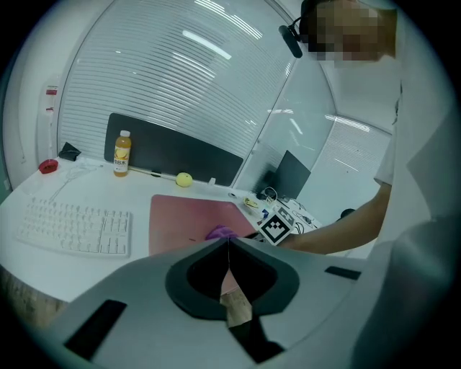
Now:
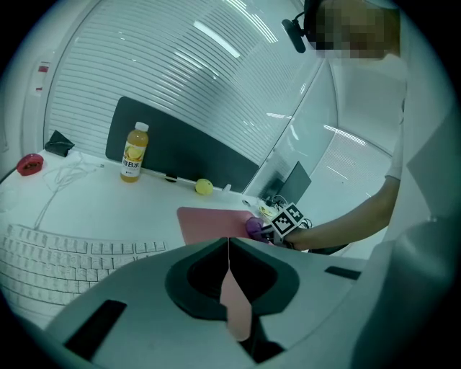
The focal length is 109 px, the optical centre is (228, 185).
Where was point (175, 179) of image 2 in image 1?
[159, 174]
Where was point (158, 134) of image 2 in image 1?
[142, 139]
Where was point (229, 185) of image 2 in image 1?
[213, 179]
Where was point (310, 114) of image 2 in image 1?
[297, 102]
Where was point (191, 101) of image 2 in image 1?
[166, 108]
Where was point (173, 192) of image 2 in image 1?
[156, 184]
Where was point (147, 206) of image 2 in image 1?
[129, 193]
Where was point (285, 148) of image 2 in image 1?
[273, 139]
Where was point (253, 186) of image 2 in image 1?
[243, 179]
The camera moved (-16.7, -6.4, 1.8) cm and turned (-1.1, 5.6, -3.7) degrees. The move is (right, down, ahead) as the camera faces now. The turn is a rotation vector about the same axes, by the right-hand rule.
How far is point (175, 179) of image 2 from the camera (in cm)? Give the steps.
In image 1: (159, 174)
Lens distortion: too large to triangulate
Estimated depth ≈ 45.5 cm
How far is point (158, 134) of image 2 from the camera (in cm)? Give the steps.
In image 1: (142, 139)
Lens distortion: too large to triangulate
Estimated depth ≈ 34.5 cm
